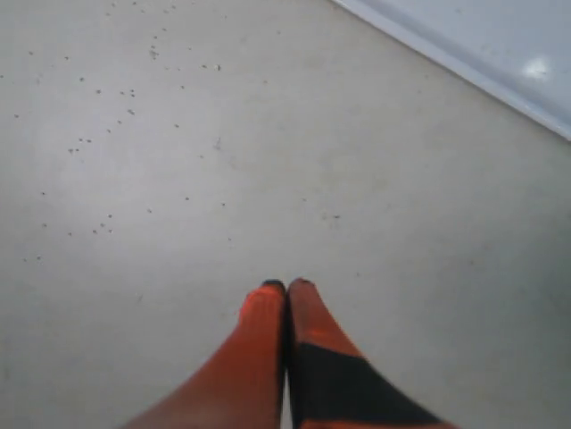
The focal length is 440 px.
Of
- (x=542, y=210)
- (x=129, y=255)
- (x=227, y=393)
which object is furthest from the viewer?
(x=129, y=255)

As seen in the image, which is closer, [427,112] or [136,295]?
[427,112]

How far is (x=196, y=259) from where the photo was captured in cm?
27.0

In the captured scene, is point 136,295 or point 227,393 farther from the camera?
point 136,295

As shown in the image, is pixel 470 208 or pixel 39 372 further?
pixel 39 372

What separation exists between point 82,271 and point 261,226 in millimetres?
117

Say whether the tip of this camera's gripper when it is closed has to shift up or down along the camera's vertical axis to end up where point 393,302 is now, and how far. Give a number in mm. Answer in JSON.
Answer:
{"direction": "down", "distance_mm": 31}

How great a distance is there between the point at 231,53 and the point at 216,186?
0.080m

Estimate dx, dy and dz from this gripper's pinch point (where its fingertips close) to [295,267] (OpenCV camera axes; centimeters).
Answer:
(0.6, 1.2, 14.4)

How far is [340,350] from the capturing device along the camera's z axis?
8.2cm

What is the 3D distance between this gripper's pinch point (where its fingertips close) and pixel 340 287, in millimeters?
147

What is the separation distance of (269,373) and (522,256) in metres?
0.222

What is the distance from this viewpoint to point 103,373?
279 millimetres

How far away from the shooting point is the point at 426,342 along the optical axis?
25.7 centimetres

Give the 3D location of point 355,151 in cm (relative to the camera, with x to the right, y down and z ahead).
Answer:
(4.2, -2.5, 25.7)

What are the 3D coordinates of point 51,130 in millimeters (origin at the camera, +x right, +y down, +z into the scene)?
(-146, -40, 278)

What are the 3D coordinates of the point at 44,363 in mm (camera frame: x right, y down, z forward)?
(-153, 107, 283)

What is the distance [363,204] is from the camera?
258 mm

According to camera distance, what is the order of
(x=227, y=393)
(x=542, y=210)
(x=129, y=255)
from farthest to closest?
1. (x=129, y=255)
2. (x=542, y=210)
3. (x=227, y=393)

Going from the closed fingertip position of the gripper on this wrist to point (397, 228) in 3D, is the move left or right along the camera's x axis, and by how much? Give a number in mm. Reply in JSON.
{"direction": "right", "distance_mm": 64}

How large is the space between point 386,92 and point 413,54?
26mm

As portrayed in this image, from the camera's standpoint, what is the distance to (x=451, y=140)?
25.1cm

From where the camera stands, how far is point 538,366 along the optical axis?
0.251 m

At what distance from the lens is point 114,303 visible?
27.7cm

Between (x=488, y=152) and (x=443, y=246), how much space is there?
58 millimetres

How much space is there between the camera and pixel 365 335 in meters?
0.261

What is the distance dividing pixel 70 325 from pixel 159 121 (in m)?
0.141
